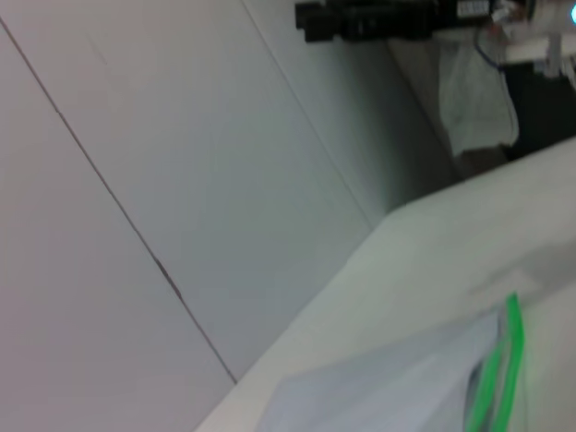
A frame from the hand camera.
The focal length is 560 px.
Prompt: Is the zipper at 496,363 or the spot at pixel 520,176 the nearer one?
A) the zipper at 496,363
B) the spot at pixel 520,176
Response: A)

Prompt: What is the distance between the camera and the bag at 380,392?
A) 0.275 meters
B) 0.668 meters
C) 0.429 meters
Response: C)

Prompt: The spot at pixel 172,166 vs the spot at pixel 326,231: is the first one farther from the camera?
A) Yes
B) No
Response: B)

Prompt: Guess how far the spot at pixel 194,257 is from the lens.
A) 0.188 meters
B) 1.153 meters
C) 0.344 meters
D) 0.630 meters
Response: D)

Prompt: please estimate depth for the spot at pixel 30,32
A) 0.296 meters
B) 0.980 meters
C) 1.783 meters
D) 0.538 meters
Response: D)

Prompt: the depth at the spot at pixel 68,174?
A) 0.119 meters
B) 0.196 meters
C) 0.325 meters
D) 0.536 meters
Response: D)

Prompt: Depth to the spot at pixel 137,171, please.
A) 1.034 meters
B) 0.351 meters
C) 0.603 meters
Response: C)

